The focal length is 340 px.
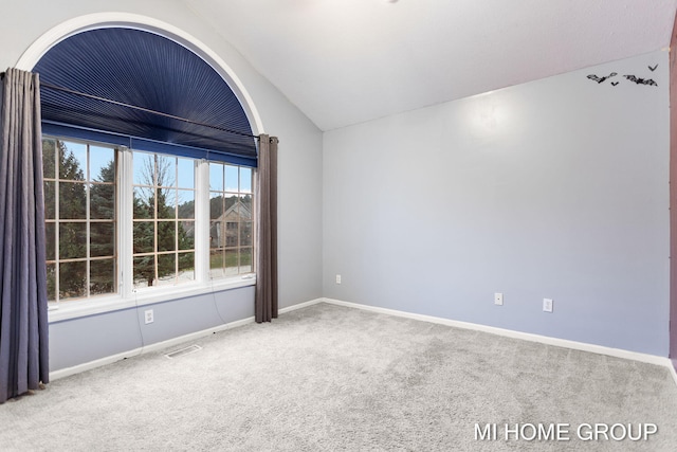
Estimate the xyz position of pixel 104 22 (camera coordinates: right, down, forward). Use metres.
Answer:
(-1.85, -1.60, 2.67)

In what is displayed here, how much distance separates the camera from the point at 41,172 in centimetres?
231

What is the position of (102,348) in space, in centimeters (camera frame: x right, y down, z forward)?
(-188, 98, 270)

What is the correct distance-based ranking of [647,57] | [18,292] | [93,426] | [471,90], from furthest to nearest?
[471,90] → [647,57] → [18,292] → [93,426]

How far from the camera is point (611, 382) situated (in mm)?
2342

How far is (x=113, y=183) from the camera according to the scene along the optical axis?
2949 millimetres

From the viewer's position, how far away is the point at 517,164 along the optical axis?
10.7 ft

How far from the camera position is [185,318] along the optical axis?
129 inches

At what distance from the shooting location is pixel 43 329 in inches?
90.7

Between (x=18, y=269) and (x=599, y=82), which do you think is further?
(x=599, y=82)

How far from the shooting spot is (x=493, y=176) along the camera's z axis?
3412 mm

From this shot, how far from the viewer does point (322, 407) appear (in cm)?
208

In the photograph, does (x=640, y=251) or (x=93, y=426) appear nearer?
(x=93, y=426)

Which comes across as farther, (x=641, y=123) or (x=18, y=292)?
(x=641, y=123)

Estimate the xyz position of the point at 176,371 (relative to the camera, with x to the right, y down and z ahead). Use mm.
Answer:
(-1244, 1111, 2596)

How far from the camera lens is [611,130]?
110 inches

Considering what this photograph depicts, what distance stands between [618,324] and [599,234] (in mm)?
748

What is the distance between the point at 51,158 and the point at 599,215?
14.6 feet

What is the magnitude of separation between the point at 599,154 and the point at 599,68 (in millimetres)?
718

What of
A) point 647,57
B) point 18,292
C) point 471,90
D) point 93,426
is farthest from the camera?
point 471,90

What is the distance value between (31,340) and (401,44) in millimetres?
3661

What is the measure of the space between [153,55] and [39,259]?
6.32ft

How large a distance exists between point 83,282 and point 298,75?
2914 mm
